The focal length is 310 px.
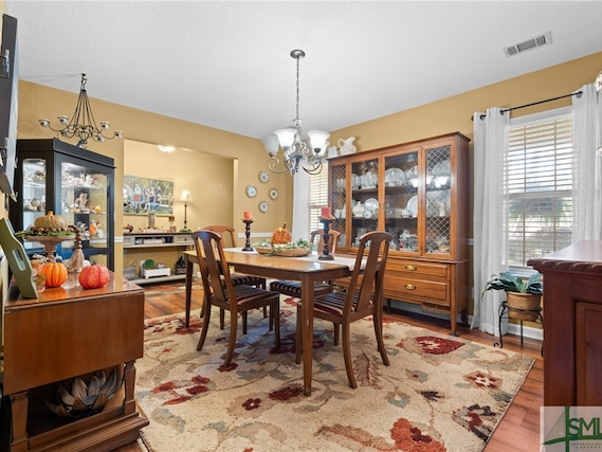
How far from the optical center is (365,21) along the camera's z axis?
2225 millimetres

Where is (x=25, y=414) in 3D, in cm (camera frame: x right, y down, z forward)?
(-108, 74, 125)

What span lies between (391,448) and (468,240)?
249 cm

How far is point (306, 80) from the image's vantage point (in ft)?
10.4

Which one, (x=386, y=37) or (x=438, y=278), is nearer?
(x=386, y=37)

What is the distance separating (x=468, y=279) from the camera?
3.27m

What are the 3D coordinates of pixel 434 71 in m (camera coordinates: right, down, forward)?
(1.27, -1.47, 2.91)

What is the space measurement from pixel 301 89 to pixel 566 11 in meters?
2.24

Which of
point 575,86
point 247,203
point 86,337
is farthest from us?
point 247,203

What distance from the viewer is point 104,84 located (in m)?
3.36

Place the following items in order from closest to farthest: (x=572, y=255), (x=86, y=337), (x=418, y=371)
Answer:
(x=572, y=255) → (x=86, y=337) → (x=418, y=371)

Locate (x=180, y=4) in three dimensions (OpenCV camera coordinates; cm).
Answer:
(-82, -150, 213)

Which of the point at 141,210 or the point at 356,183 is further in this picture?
the point at 141,210

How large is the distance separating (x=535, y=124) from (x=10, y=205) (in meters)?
4.54

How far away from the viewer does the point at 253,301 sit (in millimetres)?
2342

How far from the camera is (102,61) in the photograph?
9.55 feet

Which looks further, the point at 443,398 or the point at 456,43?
the point at 456,43

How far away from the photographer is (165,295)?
14.6 ft

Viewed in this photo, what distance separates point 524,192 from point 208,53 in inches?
125

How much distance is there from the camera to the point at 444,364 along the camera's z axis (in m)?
2.24

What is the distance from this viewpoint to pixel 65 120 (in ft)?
10.3

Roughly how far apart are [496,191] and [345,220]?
1.77 metres

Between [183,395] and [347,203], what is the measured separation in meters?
2.86
